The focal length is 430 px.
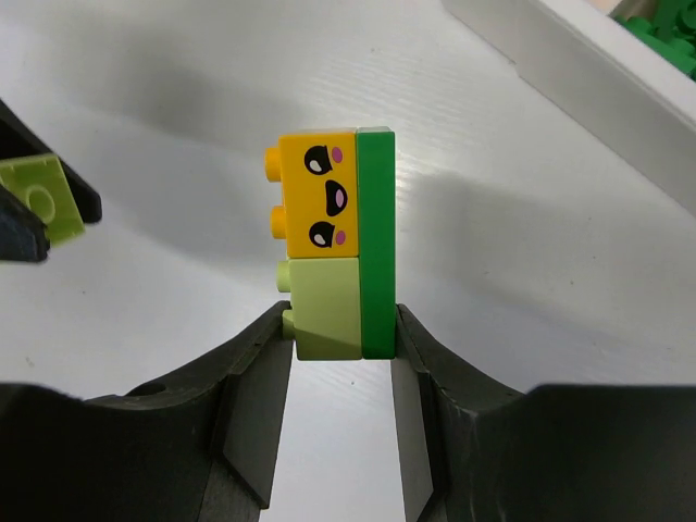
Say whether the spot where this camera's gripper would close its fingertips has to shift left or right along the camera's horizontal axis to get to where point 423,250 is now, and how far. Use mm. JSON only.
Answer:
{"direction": "right", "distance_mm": 40}

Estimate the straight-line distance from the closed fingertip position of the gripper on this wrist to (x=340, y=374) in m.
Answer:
0.103

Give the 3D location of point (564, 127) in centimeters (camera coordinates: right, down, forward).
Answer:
(9.7, -6.1, 19.7)

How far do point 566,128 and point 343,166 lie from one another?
0.141 m

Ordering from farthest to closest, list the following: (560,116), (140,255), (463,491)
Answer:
(140,255) > (560,116) > (463,491)

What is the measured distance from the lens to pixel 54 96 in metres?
0.286

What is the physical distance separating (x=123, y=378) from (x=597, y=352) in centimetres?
28.9

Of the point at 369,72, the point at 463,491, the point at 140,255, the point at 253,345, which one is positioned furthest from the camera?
the point at 140,255

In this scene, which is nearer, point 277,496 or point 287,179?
point 287,179

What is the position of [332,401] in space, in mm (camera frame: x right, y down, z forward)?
(-15, 82, 243)

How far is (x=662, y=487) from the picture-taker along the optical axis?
0.097 feet

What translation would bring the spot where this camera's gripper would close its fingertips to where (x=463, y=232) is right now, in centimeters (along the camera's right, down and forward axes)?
(5.9, -3.2, 6.6)

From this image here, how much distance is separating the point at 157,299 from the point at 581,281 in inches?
9.72

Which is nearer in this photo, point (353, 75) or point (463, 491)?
point (463, 491)

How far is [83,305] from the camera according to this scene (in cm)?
29.3

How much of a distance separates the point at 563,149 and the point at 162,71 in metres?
0.234

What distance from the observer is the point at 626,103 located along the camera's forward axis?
0.132m

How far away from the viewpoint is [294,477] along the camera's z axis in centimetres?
25.5

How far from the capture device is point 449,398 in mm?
69

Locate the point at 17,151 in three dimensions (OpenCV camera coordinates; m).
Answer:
(-0.127, -0.040, 0.158)

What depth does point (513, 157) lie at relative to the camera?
0.205 m

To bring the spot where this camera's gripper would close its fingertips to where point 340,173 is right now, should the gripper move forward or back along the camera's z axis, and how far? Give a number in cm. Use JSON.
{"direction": "back", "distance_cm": 4.2}

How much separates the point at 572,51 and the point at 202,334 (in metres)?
0.240

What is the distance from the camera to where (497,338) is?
0.702ft

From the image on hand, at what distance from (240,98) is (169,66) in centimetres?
5.5

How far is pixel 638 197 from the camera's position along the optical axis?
19.1 centimetres

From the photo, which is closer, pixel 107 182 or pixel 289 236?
pixel 289 236
